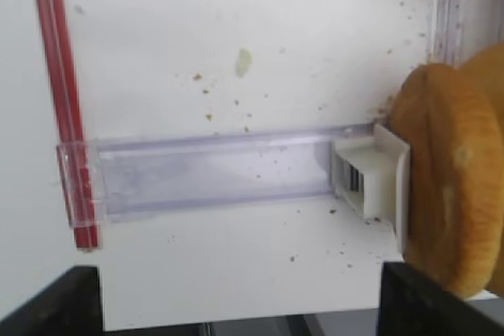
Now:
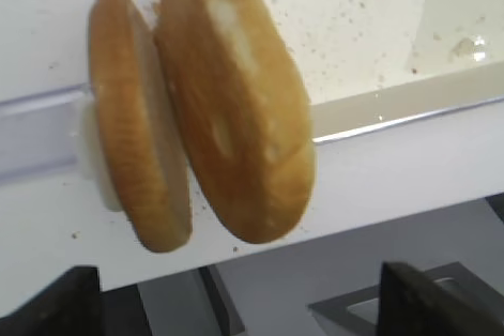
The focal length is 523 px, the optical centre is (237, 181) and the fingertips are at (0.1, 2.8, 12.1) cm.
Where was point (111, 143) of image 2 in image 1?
[476, 204]
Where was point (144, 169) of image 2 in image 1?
[495, 231]
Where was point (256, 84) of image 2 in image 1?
out of view
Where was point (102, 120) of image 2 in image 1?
[470, 181]
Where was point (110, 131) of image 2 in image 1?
[478, 193]
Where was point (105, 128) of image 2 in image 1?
[473, 190]
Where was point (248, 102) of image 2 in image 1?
out of view
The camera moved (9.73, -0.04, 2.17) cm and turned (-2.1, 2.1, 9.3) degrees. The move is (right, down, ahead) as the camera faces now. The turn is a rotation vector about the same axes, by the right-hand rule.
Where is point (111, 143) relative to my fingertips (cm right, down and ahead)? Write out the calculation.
In image 1: (476, 204)
Lens distortion: small
With the camera's turn undone = (476, 204) rotated by (2.1, -2.1, -9.3) degrees = (452, 148)
Shift in x = 452 - 111 = 341 px
Pixels from centre = 452 - 237 = 215 px
Depth = (focal length * move right - pixels from centre * move ahead) / shift = (523 * 9.73 - 215 * 2.17) / 341 = (5088.79 - 466.55) / 341 = 4622.24 / 341 = 13.6 cm
Right of the camera = (x - centre x) * depth / focal length = (111 - 237) * 13.6 / 523 = -3.3 cm
Down from the camera = (y - centre y) * depth / focal length = (143 - 181) * 13.6 / 523 = -1.0 cm
From the fingertips = (right, down, depth) - fingertips = (-3.3, -1.0, 13.6) - (0.1, 2.8, 12.1) = (-3.4, -3.8, 1.5) cm
Between the fingers? no
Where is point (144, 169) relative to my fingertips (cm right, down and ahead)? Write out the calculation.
In image 1: (495, 231)
Lens distortion: small
With the camera's turn undone = (495, 231) rotated by (2.1, -2.1, -9.3) degrees = (474, 171)
Shift in x = 474 - 144 = 330 px
Pixels from centre = 474 - 237 = 237 px
Depth = (focal length * move right - pixels from centre * move ahead) / shift = (523 * 9.73 - 237 * 2.17) / 330 = (5088.79 - 514.29) / 330 = 4574.5 / 330 = 13.9 cm
Right of the camera = (x - centre x) * depth / focal length = (144 - 237) * 13.9 / 523 = -2.5 cm
Down from the camera = (y - centre y) * depth / focal length = (169 - 181) * 13.9 / 523 = -0.3 cm
From the fingertips = (right, down, depth) - fingertips = (-2.5, -0.3, 13.9) - (0.1, 2.8, 12.1) = (-2.6, -3.1, 1.8) cm
Between the fingers? no
